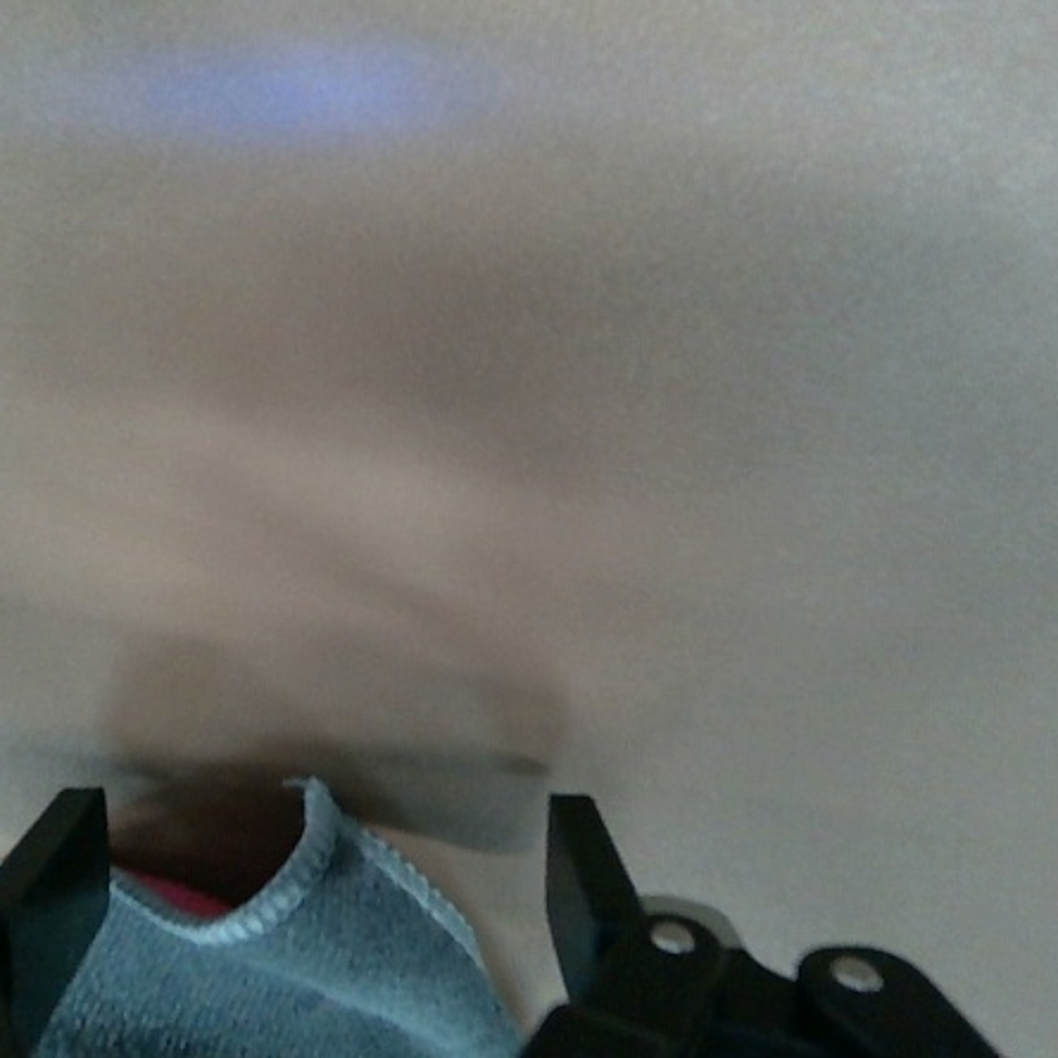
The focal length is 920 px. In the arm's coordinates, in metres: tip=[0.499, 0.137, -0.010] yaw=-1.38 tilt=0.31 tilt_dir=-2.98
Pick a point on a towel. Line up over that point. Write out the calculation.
Towel: pixel (284, 975)
Going straight down, the gripper lands at: (335, 826)
Offset right in the picture ≈ -0.008 m
Offset up in the picture ≈ -0.016 m
Picture right, in the arm's axes = (cos(yaw), sin(yaw)) = (cos(-1.38), sin(-1.38)) = (0.190, -0.982)
Picture up, in the arm's axes = (-sin(yaw), cos(yaw)) = (0.982, 0.190)
Move = offset right · picture right + offset up · picture up = -0.008 · (0.190, -0.982) + (-0.016) · (0.982, 0.190) = (-0.017, 0.005) m
Goal = tip + move = (0.499, 0.137) + (-0.017, 0.005) = (0.482, 0.142) m
Length of the move = √((-0.017)² + 0.005²) = 0.018 m
Lined up to begin with (within 0.02 m)? 0.018 < 0.02, so yes
